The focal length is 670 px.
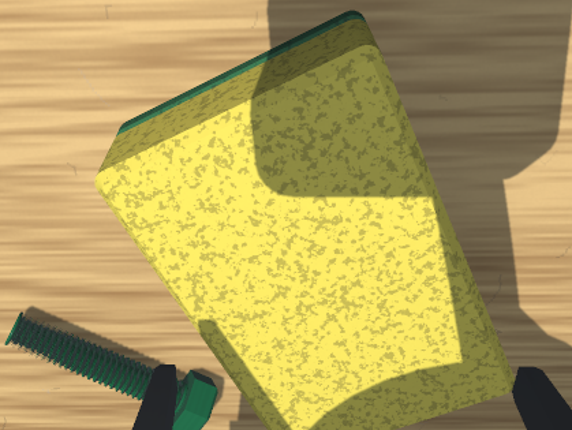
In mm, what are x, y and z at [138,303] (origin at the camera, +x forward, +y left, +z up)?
(177, 40, -24)

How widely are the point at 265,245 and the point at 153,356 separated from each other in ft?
0.231

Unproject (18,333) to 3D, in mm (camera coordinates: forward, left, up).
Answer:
(168, 69, -31)

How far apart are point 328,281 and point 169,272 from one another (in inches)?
1.31

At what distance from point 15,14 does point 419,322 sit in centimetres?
10.8

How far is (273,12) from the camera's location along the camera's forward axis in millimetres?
140

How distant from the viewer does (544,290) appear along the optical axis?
17.8 centimetres

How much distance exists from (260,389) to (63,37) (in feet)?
0.296

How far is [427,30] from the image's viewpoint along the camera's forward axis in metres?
0.143

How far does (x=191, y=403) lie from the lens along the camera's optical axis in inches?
6.98

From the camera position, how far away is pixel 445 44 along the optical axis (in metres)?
0.145

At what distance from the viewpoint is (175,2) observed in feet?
0.455

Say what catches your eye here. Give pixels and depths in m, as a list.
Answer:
- bolt [116,371]: 0.175 m
- sponge [309,242]: 0.135 m

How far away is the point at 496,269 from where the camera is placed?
0.571ft

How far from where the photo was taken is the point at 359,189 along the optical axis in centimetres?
12.9
